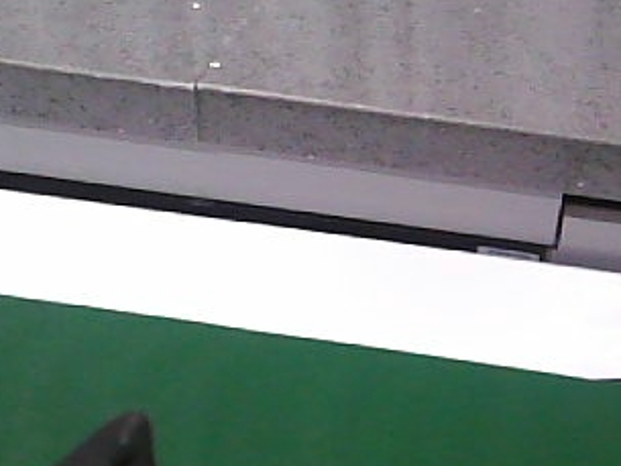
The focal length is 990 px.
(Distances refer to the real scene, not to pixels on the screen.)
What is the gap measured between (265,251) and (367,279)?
67mm

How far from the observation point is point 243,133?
0.594m

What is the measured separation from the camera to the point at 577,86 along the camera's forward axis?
0.587 metres

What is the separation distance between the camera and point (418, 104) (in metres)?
0.568

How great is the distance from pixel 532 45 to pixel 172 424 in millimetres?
357

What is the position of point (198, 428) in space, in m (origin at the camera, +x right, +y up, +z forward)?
(-0.043, -0.077, 0.409)

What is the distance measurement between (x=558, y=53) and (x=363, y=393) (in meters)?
0.306

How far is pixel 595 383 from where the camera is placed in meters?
0.418

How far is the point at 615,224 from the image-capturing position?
0.578 meters

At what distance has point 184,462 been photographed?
39.5 centimetres

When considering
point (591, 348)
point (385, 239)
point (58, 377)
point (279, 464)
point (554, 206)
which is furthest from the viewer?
point (385, 239)

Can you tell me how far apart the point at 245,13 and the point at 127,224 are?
0.159 meters

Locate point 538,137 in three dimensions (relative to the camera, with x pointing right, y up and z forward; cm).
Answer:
(12.7, 5.3, 54.5)

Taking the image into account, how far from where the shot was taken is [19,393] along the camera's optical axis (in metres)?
0.427

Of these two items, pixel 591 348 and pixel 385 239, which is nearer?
pixel 591 348

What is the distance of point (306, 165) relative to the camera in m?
0.610

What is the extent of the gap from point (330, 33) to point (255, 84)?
0.084 metres

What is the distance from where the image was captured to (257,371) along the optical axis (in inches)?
17.02

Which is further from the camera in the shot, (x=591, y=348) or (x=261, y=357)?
(x=591, y=348)

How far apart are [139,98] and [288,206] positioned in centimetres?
11.0

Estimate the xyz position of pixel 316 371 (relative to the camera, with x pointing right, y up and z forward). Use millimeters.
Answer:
(3, -59, 431)

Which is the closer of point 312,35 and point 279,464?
point 279,464

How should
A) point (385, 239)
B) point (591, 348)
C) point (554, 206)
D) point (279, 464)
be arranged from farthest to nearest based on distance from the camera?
point (385, 239) → point (554, 206) → point (591, 348) → point (279, 464)
